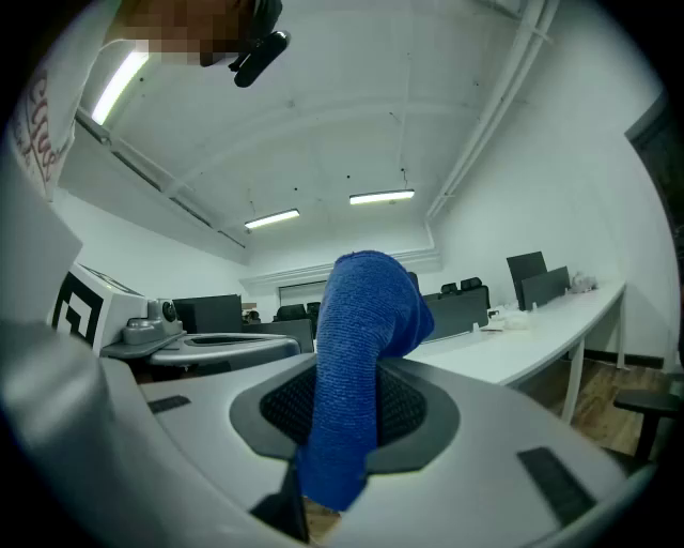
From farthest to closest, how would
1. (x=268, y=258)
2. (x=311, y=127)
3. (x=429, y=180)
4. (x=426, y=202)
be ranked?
(x=268, y=258), (x=426, y=202), (x=429, y=180), (x=311, y=127)

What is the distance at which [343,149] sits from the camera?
220.1cm

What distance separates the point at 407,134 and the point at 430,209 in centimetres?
173.0

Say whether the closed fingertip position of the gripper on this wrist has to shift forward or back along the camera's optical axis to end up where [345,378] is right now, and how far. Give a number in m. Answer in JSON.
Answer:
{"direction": "back", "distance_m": 0.030}

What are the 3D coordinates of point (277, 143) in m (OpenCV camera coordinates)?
(-1.003, -1.922, 1.911)

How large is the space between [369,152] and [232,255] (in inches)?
158.03

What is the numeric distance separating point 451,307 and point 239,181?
3.55m

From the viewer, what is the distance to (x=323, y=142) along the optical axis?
204.4cm

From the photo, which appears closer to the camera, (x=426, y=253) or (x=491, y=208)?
(x=491, y=208)

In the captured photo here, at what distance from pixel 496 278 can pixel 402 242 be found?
2.19 metres

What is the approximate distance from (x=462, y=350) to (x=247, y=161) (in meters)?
3.33

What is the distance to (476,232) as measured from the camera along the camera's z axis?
92.85 inches

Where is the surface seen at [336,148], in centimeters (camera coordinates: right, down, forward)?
(-14.3, -197.7, 217.2)

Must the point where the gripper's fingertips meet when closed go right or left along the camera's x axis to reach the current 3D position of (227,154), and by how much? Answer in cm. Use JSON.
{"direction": "left", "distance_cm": 177.5}

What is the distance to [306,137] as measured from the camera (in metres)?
1.91

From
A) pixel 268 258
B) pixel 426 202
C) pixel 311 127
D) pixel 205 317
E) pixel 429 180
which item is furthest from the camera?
pixel 268 258

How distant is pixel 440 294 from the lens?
2773 millimetres

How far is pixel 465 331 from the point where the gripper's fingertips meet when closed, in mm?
1112

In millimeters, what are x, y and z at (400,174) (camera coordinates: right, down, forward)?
(1085, -1950, 2814)

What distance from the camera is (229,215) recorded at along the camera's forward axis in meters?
3.24

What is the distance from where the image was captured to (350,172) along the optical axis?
271.8 centimetres

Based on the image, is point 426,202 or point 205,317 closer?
point 205,317

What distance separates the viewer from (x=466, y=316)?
34.11 inches

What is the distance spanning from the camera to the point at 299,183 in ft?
9.23

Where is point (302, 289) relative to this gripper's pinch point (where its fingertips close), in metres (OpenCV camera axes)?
(-1.089, 0.354, 4.010)

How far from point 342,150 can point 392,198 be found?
46.24 inches

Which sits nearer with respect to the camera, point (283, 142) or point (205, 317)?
point (205, 317)
